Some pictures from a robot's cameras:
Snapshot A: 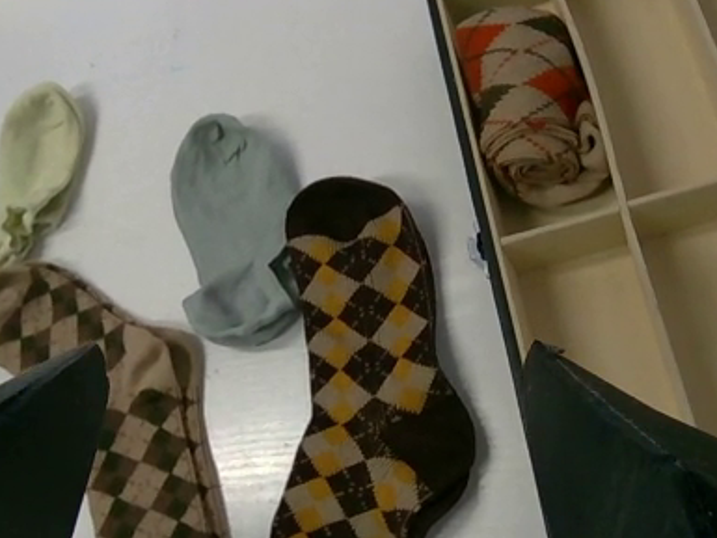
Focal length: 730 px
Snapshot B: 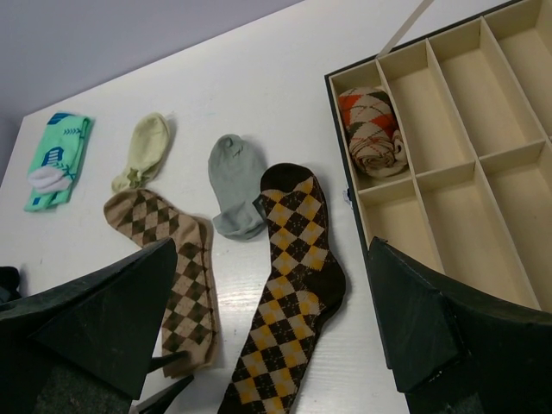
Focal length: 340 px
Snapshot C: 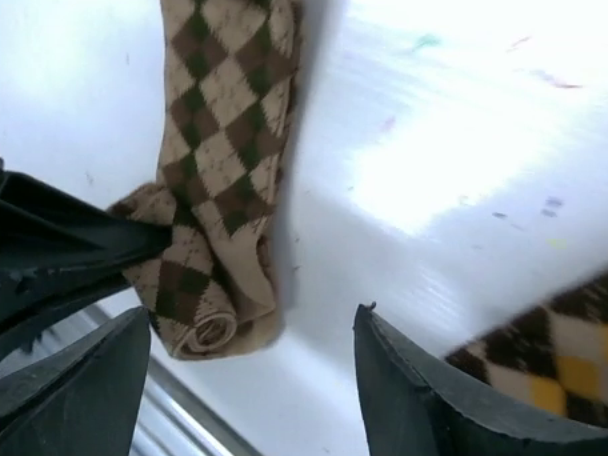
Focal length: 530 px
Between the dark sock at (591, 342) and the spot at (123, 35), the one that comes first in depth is the dark sock at (591, 342).
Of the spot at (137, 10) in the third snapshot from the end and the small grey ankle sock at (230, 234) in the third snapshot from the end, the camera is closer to the small grey ankle sock at (230, 234) in the third snapshot from the end.
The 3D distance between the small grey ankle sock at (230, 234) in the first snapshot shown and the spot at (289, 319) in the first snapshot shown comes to 0.073 metres.
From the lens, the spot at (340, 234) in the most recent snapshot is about 0.218 metres away.
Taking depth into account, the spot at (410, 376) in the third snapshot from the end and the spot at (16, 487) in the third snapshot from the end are 0.283 metres apart.
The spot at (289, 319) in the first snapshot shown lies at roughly 0.430 metres from the camera.
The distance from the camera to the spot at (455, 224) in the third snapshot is 0.188 metres.
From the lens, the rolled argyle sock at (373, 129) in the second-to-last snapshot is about 0.362 metres away.
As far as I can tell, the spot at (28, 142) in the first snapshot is 0.563 metres from the camera.
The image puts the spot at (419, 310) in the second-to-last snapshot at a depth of 0.093 metres.
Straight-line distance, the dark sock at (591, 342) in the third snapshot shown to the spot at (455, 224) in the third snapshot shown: 0.056 metres.
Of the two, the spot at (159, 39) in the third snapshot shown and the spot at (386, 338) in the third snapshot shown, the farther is the spot at (159, 39) in the third snapshot shown.
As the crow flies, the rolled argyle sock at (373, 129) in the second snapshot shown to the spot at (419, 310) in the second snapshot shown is 0.297 metres.
